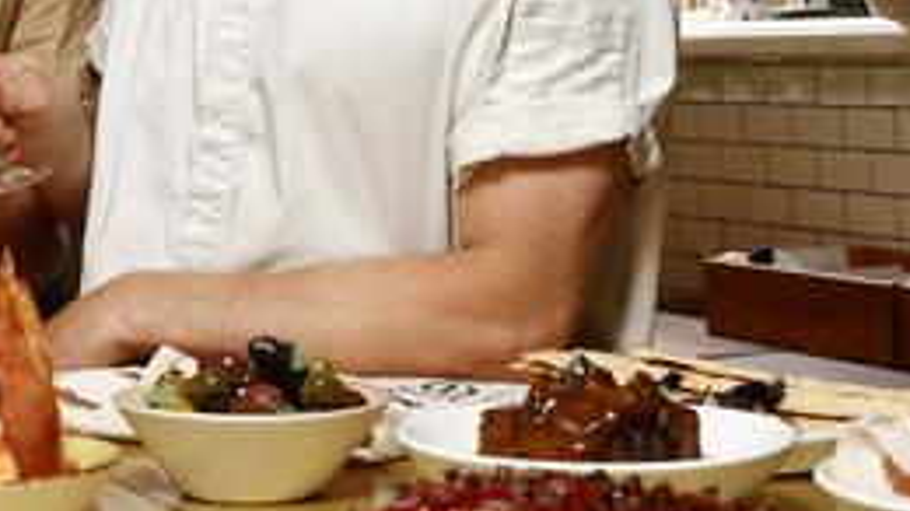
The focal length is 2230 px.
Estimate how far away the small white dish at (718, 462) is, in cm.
113.2
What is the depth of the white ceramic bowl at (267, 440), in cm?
116.8
